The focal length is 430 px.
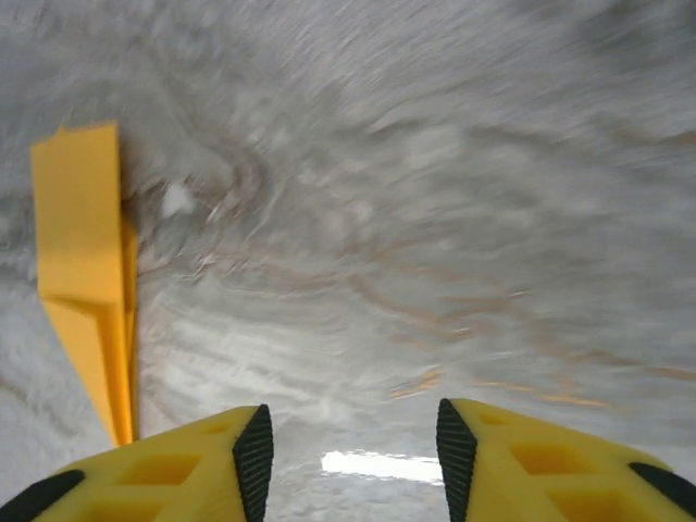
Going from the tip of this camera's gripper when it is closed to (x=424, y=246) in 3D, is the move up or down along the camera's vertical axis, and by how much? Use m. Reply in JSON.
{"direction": "up", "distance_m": 0.041}

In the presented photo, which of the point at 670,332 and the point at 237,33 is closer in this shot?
the point at 670,332

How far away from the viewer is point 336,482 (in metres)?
0.18

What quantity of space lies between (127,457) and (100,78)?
0.24 meters

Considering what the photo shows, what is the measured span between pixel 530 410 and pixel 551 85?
11.3 centimetres

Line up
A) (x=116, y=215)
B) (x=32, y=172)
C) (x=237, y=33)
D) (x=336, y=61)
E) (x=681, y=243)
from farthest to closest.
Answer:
(x=32, y=172) > (x=116, y=215) > (x=237, y=33) > (x=336, y=61) > (x=681, y=243)

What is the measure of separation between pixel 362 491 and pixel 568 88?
0.567 feet

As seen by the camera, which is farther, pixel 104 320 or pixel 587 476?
pixel 104 320

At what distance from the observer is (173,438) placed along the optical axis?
2.94 inches

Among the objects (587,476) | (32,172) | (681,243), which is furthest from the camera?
(32,172)

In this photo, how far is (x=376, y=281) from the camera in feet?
0.56

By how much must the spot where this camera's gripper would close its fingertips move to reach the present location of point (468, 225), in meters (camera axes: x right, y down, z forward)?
(0.043, -0.049, 0.063)

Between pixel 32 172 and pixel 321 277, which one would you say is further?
pixel 32 172

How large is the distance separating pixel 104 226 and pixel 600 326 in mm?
240

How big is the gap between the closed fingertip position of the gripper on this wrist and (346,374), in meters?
0.09

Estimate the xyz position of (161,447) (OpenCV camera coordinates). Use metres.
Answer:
(-0.032, 0.032, 0.072)

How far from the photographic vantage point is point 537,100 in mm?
145

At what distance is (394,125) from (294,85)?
0.05 m

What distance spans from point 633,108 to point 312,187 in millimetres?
119

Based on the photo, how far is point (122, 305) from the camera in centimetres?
22.7

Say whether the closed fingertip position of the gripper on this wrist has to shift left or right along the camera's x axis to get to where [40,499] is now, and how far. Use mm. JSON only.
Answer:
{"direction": "left", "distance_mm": 44}

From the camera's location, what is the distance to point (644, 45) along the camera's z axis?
0.13 meters

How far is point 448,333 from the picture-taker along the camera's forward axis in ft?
0.53

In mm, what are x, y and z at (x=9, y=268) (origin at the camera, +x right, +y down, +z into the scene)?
(-230, 4, 284)

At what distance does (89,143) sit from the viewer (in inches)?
9.23

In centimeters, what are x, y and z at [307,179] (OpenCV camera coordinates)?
(-1.8, -3.5, 18.5)

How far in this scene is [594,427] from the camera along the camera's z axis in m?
0.14
